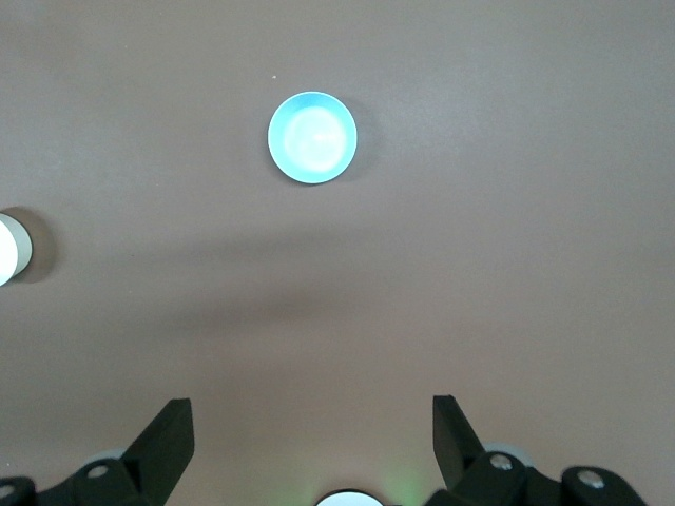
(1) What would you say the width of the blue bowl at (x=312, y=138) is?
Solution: 125 millimetres
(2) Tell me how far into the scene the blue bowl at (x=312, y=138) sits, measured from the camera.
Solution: 587 millimetres
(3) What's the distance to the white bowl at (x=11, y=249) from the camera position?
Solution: 572 millimetres
